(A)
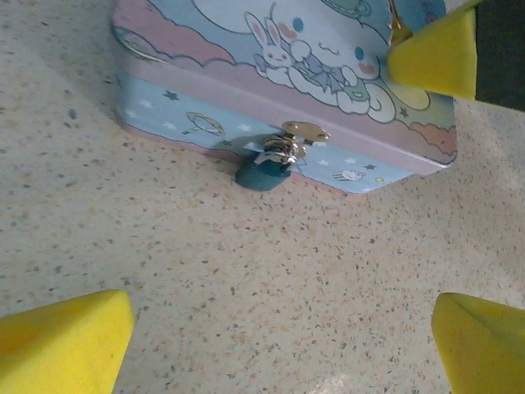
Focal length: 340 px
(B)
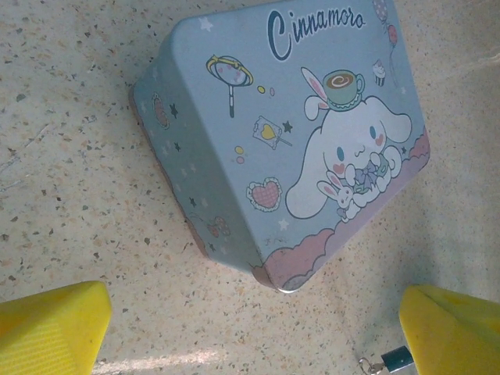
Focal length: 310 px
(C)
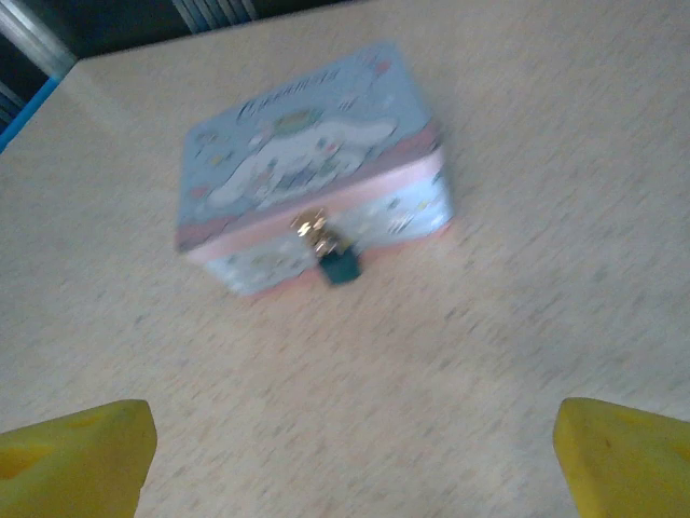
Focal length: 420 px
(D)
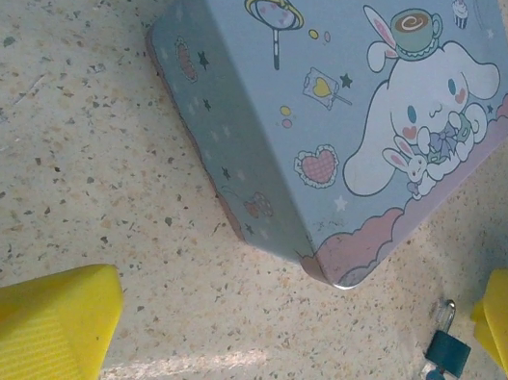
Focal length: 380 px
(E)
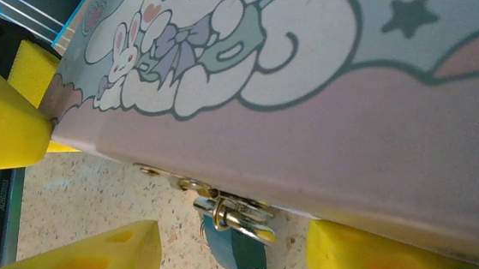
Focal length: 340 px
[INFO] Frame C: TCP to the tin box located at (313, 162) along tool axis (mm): 193
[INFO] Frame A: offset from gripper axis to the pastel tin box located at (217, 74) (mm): 25 to the left / 52 up
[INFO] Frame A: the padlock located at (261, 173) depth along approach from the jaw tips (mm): 95
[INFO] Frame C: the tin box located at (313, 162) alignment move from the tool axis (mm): 23 to the left / 13 up
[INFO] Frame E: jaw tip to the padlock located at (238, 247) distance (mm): 20
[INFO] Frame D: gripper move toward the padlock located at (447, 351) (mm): 109 to the right / 187 down / 112 forward
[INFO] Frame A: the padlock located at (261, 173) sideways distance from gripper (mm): 11 to the left
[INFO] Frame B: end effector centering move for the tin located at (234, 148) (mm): 9 to the left / 28 up
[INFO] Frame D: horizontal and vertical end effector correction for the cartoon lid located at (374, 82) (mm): 29 to the right / 28 up
